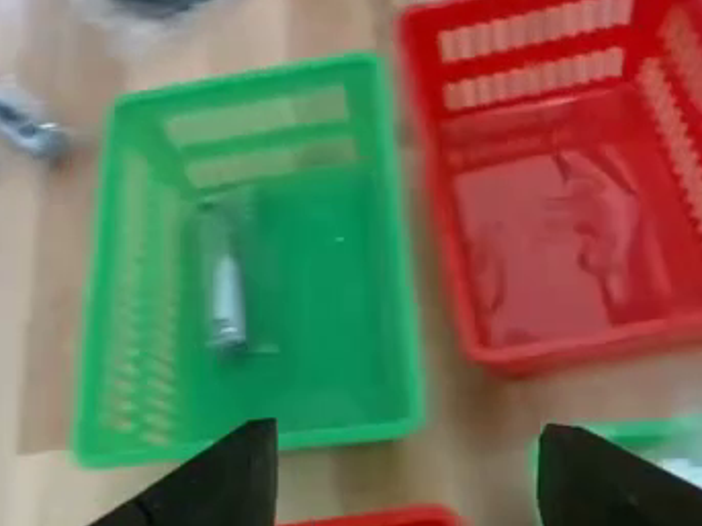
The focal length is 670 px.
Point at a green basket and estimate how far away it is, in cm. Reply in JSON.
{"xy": [273, 134], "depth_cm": 28.3}
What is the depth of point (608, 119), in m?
0.290
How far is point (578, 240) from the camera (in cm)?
27.2
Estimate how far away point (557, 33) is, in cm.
27.4
